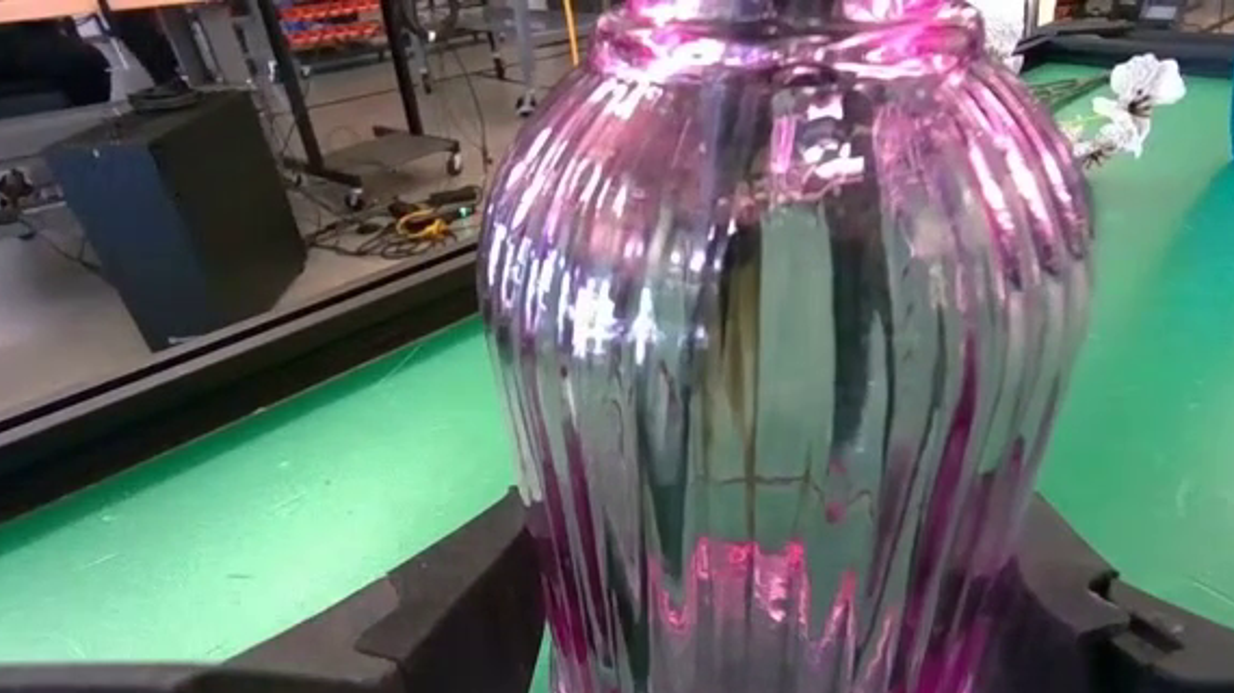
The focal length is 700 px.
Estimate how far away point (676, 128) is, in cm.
6.1
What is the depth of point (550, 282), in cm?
6.5
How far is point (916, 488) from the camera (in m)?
0.064
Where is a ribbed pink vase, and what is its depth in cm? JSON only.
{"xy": [782, 250], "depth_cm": 5.6}
